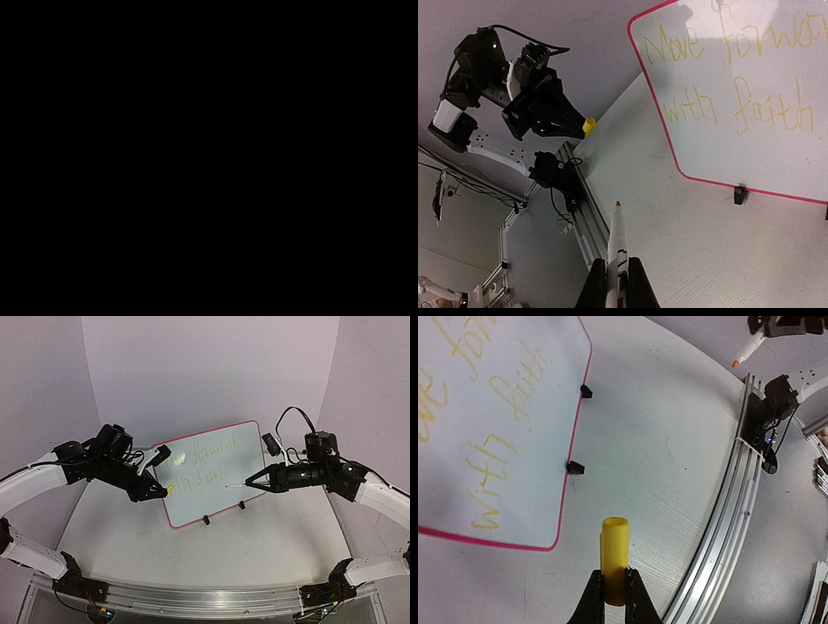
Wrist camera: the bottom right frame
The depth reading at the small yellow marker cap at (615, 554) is 83 mm.
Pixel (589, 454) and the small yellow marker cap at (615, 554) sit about 299 mm from each other.
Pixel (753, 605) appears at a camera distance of 328 mm.
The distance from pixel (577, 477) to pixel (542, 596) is 198 mm.
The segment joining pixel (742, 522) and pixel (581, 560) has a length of 320 mm.
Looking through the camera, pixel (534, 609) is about 263 mm away.
